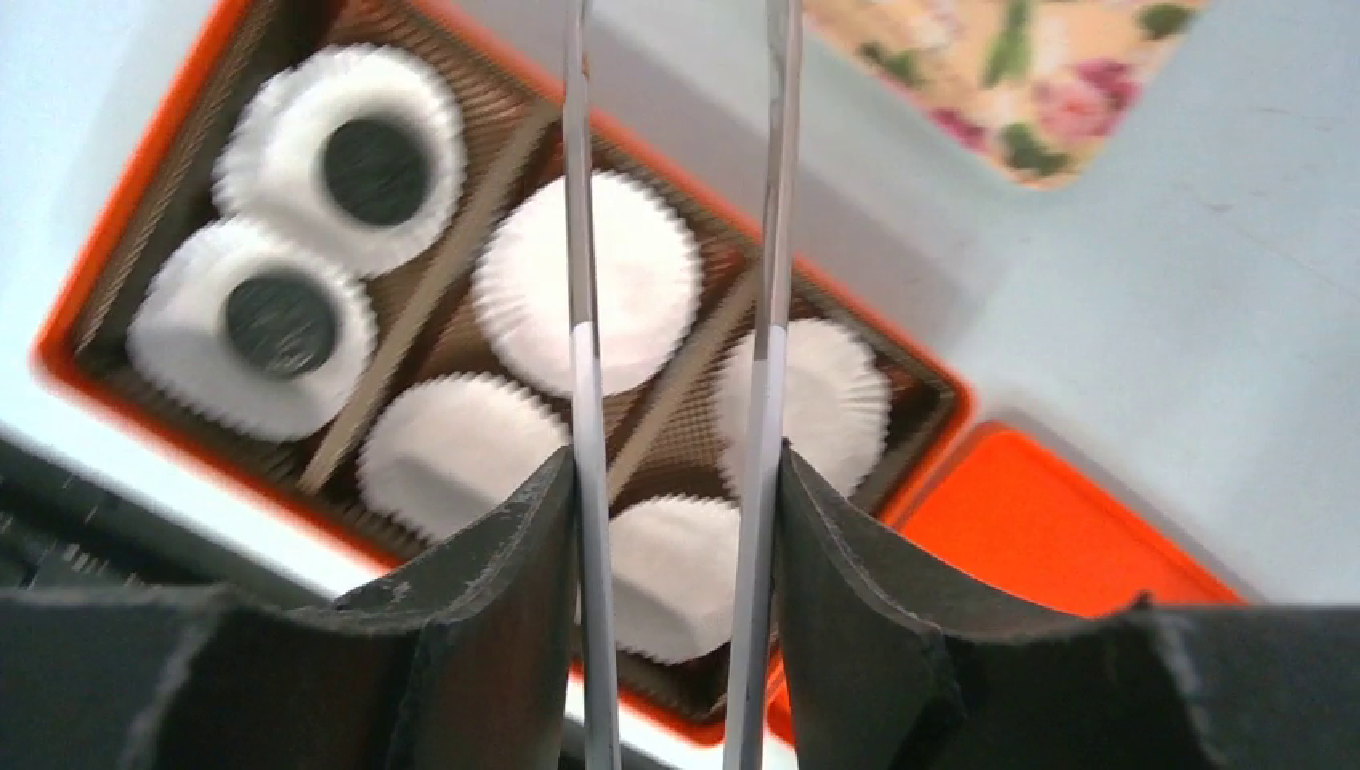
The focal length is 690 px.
**Question:** Give me the range from the camera to the white paper liner at <182, 353>. Measure in millimetres.
**Answer:** 293

**Question:** Could a parallel gripper set to 30 millimetres close around the black cookie at <376, 164>?
**Answer:** No.

**Question:** What is the distance between the camera and the black cookie at <376, 164>? Measure in millimetres.
**Answer:** 291

